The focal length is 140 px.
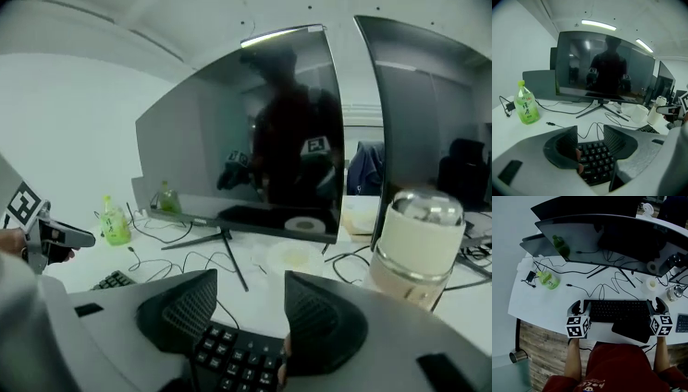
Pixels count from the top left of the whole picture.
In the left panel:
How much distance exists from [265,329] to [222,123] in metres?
0.361

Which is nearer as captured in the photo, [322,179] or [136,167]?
[322,179]

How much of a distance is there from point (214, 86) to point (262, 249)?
41.1 cm

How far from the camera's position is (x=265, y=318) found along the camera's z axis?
0.182 metres

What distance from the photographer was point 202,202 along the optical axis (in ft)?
1.082

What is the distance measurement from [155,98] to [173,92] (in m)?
2.044

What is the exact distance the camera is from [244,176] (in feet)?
0.832

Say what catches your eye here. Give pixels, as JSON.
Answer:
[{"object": "end keys", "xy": [226, 369]}]

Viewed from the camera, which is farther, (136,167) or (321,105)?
(136,167)

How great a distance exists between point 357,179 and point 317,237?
0.947 meters

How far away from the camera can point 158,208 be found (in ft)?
1.521

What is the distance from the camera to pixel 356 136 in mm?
2572

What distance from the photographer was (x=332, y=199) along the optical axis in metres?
0.191

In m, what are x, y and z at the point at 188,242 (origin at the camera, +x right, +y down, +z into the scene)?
(-0.187, 0.150, 0.426)

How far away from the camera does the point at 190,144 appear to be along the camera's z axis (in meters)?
0.299

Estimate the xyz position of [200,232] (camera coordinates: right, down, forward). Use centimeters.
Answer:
(-18.1, 14.4, 53.6)

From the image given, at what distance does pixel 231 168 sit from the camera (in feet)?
0.864

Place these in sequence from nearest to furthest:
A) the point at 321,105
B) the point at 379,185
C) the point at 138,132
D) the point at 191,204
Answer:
the point at 321,105
the point at 191,204
the point at 138,132
the point at 379,185
